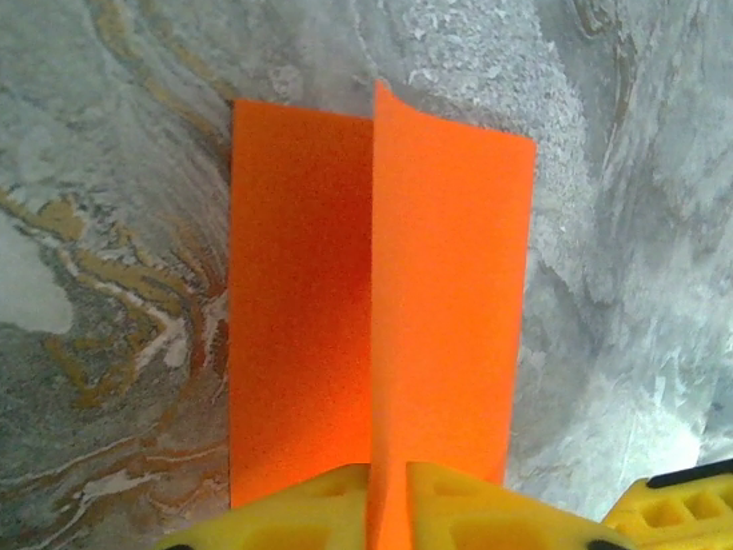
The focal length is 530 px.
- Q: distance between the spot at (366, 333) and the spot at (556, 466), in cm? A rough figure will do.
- 16 cm
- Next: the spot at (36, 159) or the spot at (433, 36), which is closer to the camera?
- The spot at (36, 159)
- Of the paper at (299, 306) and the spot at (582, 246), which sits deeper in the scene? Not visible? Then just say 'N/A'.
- The spot at (582, 246)
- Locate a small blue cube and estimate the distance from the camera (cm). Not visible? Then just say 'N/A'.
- N/A
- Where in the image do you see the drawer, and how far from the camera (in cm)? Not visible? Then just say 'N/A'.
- N/A
